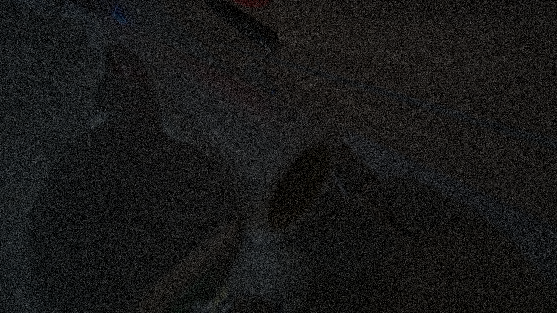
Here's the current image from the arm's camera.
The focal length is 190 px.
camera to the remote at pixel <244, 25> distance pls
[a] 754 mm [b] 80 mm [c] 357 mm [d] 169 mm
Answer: [c]
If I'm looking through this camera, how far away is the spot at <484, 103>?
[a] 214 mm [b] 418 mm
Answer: [a]
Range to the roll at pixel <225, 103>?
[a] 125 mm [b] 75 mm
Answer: [b]
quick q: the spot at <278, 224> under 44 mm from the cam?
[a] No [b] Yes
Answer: [a]
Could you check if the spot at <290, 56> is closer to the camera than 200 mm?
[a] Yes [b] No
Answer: [b]
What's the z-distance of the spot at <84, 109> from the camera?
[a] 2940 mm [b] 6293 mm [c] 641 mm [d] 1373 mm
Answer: [c]
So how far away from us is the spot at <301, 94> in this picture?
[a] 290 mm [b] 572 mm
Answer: [b]
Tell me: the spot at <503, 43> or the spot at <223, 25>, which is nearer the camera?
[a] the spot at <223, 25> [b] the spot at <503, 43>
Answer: [b]
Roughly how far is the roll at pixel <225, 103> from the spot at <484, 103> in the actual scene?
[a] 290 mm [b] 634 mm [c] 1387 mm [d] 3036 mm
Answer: [a]
